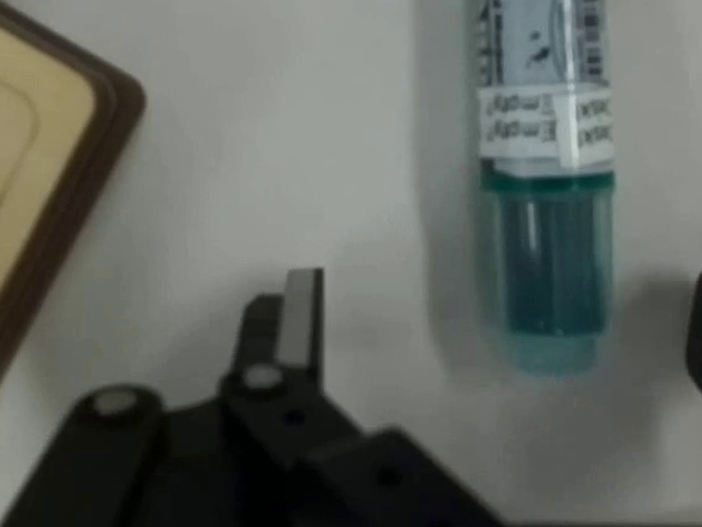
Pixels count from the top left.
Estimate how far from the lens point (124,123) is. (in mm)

162

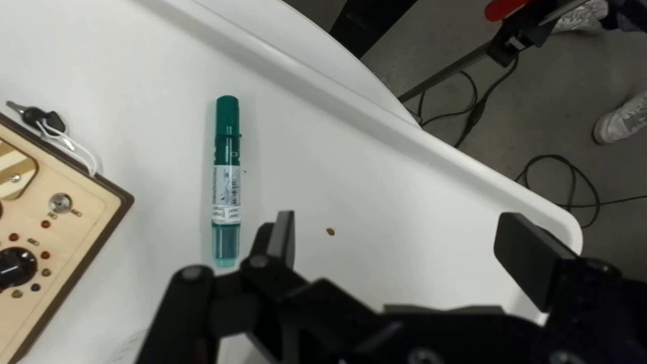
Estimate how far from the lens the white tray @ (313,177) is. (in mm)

322

